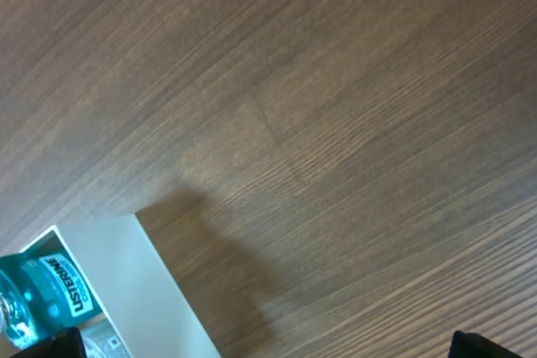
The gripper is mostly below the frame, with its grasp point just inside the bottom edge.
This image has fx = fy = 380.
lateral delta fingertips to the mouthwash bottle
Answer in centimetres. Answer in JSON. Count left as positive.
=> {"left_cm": 17.7}
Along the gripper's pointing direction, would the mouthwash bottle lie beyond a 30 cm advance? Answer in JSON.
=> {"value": false}
